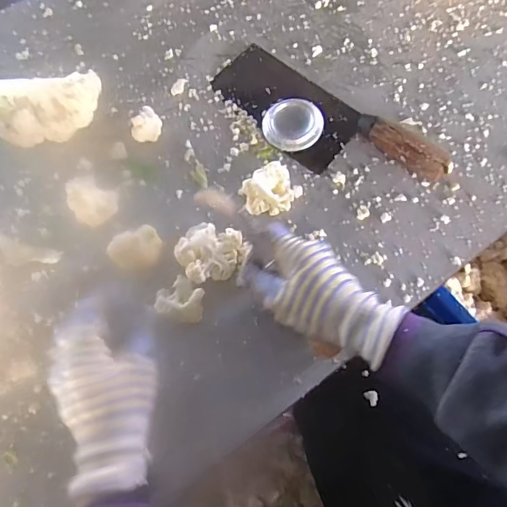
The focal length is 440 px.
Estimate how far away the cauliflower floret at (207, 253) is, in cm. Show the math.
Edges: (173, 252), (249, 252)
True size ≈ 7.1 cm
Apparent size = 249 − 173 = 76 px
Depth = focal length × true size ÷ apparent size = 440 × 7.1 ÷ 76 = 41.1 cm
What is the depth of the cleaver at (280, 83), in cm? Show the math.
Edges: (225, 66), (439, 181)
True size ≈ 25.6 cm
Apparent size = √((439 − 225)² + (181 − 66)²) = 243 px
Depth = focal length × true size ÷ apparent size = 440 × 25.6 ÷ 243 = 46.4 cm
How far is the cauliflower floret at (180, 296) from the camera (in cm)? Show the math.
Edges: (153, 305), (202, 305)
True size ≈ 4.4 cm
Apparent size = 202 − 153 = 49 px
Depth = focal length × true size ÷ apparent size = 440 × 4.4 ÷ 49 = 39.5 cm
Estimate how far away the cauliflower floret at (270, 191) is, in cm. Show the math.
Edges: (245, 207), (290, 175)
True size ≈ 5.4 cm
Apparent size = √((290 − 245)² + (207 − 175)²) = 55 px
Depth = focal length × true size ÷ apparent size = 440 × 5.4 ÷ 55 = 43.2 cm
